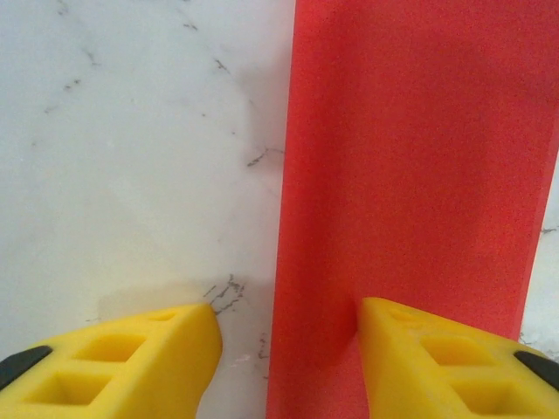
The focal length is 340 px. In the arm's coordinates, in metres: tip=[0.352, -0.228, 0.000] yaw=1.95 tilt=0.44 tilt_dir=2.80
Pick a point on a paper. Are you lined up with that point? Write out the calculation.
Paper: at (410, 193)
Spot straight below the gripper: (281, 314)
Offset right in the image ≈ 0.035 m
Offset up in the image ≈ 0.033 m
Image right, in the arm's axes = (cos(yaw), sin(yaw)) = (cos(1.95), sin(1.95)) = (-0.370, 0.929)
Image up, in the arm's axes = (-sin(yaw), cos(yaw)) = (-0.929, -0.370)
Move = offset right · image right + offset up · image up = 0.035 · (-0.370, 0.929) + 0.033 · (-0.929, -0.370) = (-0.044, 0.020) m
Goal = tip + move = (0.352, -0.228) + (-0.044, 0.020) = (0.308, -0.208) m
Length of the move = √((-0.044)² + 0.020²) = 0.048 m
Lined up (within 0.02 m)? 0.048 ≥ 0.02, so no
